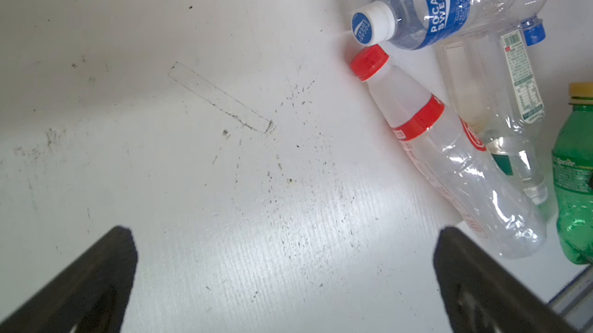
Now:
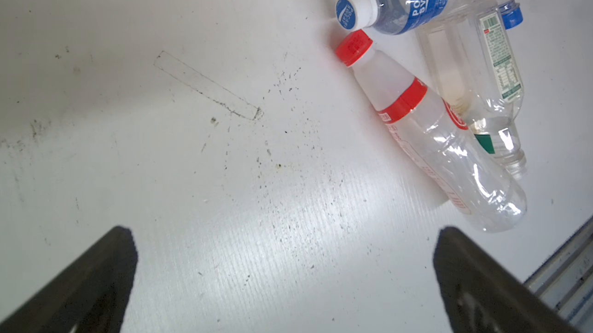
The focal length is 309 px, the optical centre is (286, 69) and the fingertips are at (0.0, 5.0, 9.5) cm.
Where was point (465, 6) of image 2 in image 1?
[485, 22]
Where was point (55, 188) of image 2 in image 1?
[67, 197]
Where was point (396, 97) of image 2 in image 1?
[411, 114]
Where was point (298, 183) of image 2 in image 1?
[308, 198]
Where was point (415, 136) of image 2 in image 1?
[430, 155]
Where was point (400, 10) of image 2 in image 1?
[418, 25]
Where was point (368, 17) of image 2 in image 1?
[384, 32]
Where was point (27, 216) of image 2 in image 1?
[40, 224]
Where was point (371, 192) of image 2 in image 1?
[383, 210]
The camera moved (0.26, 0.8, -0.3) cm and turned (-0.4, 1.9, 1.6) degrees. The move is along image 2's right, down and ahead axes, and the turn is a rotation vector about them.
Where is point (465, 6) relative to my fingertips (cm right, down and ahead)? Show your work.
Match in image 1: (485, 22)
Lens distortion: small
Without the rotation = (485, 22) rotated by (0.4, -1.9, -1.6) degrees = (470, 15)
Shift in y = 15 − 6 = 9 px, too small to triangulate
Depth ≈ 28.2 cm
Right of the camera ≈ 16.4 cm
Down from the camera ≈ -5.4 cm
From the fingertips = (right, down, depth) − fingertips = (16.4, -5.4, 28.2) − (0.0, 5.0, 9.5) = (16.4, -10.4, 18.7) cm
Between the fingers? no
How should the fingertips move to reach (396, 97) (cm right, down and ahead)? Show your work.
Match in image 1: (411, 114)
Lens distortion: small, but non-square pixels can throw off triangulation
Depth ≈ 25.2 cm
Right of the camera = (x − centre x) × depth ÷ focal length = (396 − 286) × 25.2 ÷ 309 = 9.0 cm
Down from the camera = (y − centre y) × depth ÷ focal length = (97 − 69) × 25.2 ÷ 309 = 2.3 cm
From the fingertips = (right, down, depth) − fingertips = (9.0, 2.3, 25.2) − (0.0, 5.0, 9.5) = (9.0, -2.7, 15.7) cm
Between the fingers? no
